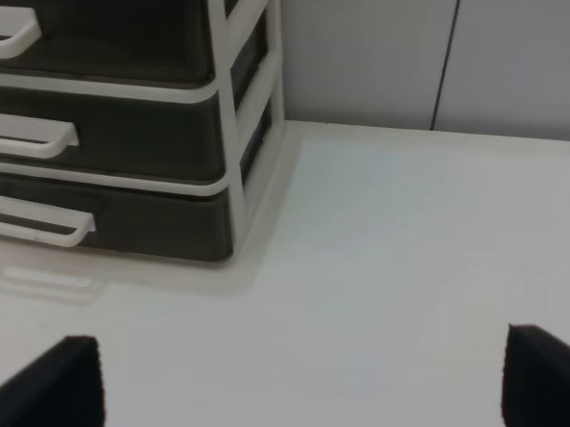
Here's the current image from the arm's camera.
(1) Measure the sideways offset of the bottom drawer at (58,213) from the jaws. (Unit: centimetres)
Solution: Left: 19 centimetres.
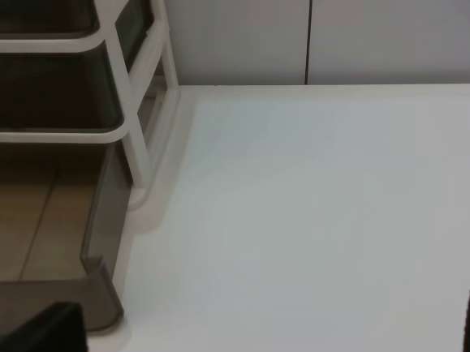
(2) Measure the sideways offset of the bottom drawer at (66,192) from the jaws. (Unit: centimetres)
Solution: Left: 19 centimetres.
